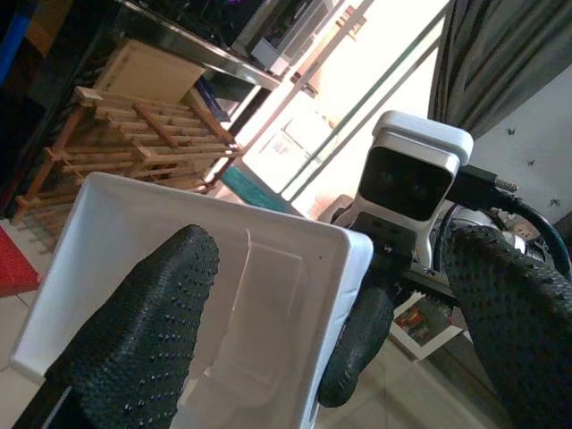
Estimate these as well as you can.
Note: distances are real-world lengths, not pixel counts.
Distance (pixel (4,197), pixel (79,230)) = 92.6 centimeters
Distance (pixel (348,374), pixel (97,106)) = 90.3 centimeters
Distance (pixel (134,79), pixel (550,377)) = 108.9 centimeters
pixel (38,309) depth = 15.9 centimeters
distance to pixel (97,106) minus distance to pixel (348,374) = 71.2 centimeters
